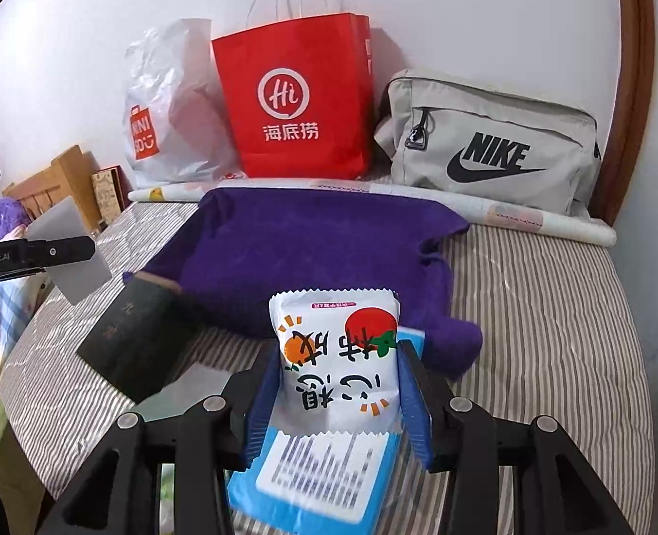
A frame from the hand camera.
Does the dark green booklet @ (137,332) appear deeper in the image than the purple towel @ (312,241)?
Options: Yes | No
No

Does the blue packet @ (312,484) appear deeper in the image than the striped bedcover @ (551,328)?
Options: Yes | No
No

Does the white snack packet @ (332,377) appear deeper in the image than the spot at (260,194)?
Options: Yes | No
No

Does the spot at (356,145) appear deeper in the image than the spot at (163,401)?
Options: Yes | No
Yes

